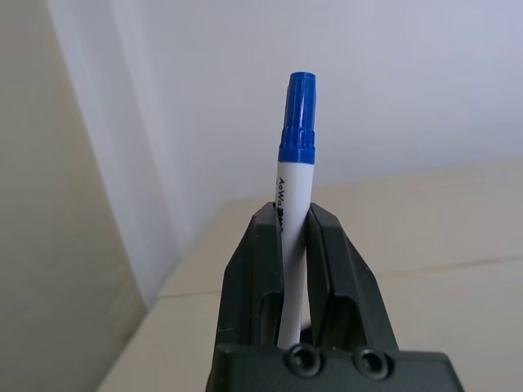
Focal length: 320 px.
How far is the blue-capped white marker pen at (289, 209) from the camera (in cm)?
12.8
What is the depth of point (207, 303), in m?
0.534
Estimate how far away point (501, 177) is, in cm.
76.7
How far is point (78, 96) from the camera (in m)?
0.900
